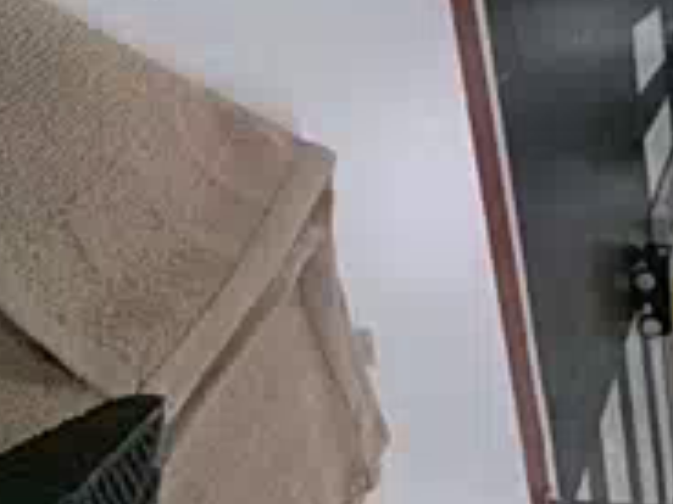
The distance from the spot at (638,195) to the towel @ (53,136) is 619 cm.
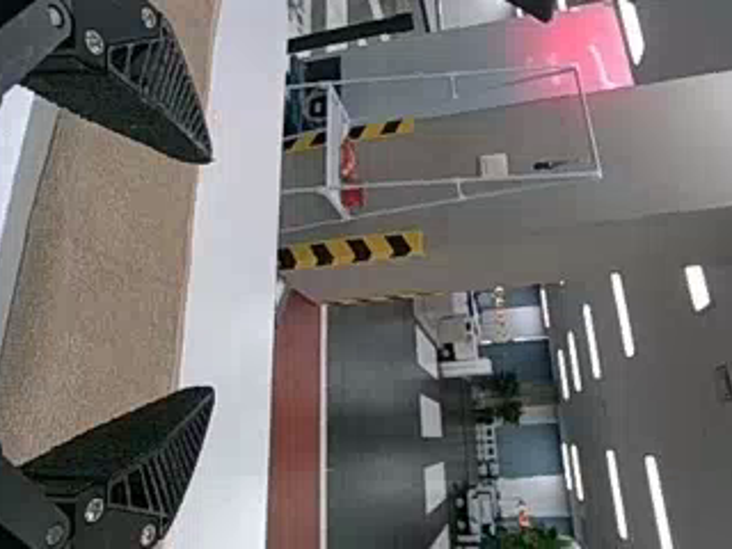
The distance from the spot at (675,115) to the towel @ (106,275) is 245 cm.
